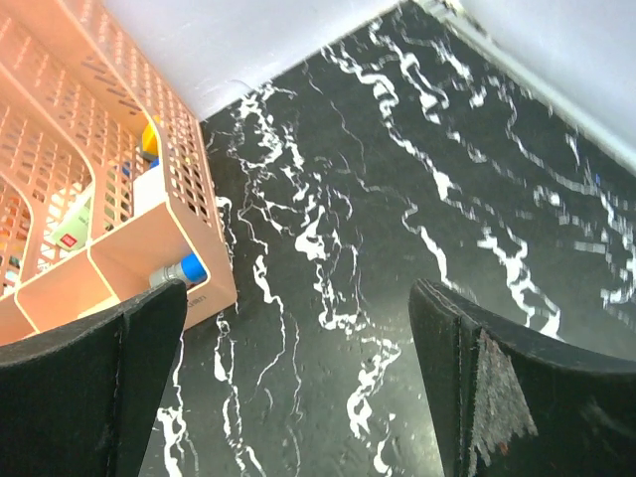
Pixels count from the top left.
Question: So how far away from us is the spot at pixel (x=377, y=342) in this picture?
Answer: 281 mm.

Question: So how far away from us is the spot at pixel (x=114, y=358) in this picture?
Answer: 94 mm.

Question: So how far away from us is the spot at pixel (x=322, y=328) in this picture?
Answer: 304 mm.

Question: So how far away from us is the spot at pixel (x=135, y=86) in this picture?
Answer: 386 mm.

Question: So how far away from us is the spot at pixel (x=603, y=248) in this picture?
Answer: 254 mm.

